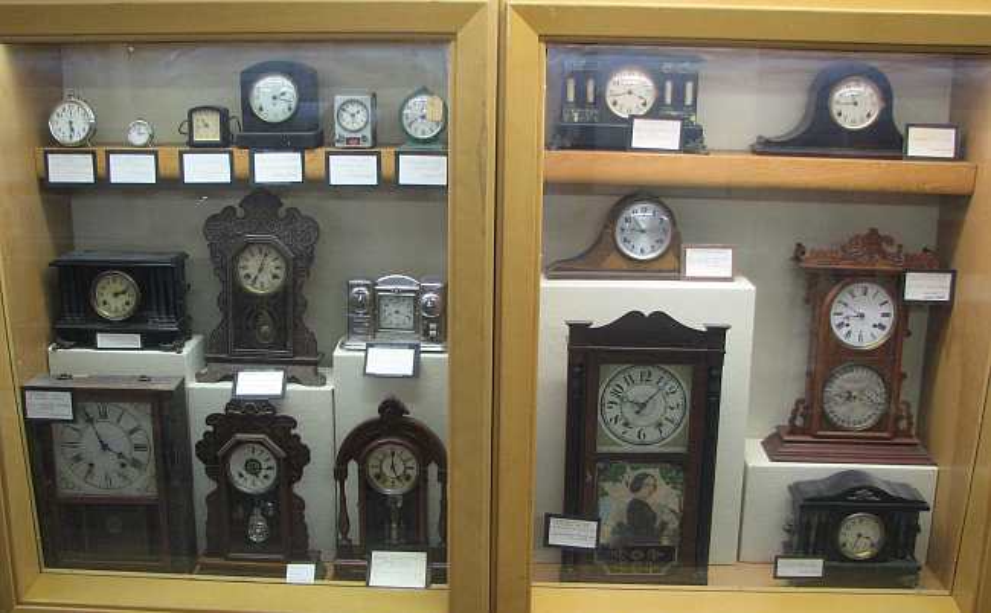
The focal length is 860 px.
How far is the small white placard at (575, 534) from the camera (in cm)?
144.9
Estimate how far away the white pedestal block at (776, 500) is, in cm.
150.9
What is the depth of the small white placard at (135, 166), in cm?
137.6
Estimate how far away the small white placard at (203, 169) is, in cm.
136.9
